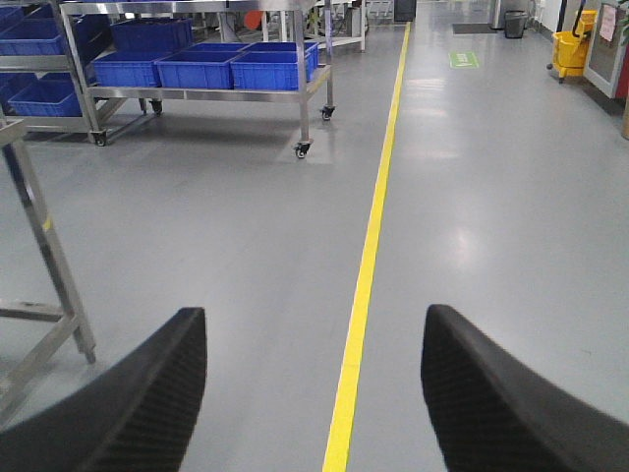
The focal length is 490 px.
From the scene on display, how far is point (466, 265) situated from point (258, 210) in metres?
1.018

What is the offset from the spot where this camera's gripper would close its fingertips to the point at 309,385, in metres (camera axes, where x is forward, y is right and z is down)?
(1.311, -0.015, 0.457)

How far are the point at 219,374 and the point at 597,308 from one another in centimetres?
128.5

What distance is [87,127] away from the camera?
3302mm

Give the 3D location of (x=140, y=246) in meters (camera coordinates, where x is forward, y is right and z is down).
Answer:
(2.152, -0.768, 0.115)

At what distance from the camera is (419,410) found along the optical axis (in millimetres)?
1342

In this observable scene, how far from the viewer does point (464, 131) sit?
326.7 centimetres

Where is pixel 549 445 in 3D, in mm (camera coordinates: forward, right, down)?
(64, 31, 30)

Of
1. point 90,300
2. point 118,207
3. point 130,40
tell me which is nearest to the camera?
point 90,300

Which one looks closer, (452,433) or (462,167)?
(452,433)

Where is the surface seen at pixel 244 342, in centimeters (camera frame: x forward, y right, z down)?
(160.0, -23.0, 40.3)

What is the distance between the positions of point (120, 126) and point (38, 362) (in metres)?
2.684

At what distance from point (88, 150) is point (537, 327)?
113.18 inches

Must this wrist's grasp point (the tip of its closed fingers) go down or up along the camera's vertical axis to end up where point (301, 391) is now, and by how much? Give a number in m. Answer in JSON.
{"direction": "down", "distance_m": 0.469}

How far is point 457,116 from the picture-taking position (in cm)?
355.7

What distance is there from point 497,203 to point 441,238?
0.461 meters

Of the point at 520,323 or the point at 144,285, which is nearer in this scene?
the point at 520,323

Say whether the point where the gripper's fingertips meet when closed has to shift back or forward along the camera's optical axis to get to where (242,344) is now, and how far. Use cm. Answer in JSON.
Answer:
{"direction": "forward", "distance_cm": 147.2}

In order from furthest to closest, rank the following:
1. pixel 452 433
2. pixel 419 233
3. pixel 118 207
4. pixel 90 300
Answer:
pixel 118 207 → pixel 419 233 → pixel 90 300 → pixel 452 433

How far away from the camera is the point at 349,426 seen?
1307 millimetres

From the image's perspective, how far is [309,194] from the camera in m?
2.539

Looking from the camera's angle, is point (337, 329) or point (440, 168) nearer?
point (337, 329)

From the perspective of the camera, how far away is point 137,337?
164.2 cm

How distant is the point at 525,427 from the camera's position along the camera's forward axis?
7.0 centimetres

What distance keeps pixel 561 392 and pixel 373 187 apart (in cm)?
252.3

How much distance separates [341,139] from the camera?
324.3cm

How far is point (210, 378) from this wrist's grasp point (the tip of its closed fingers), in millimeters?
1458
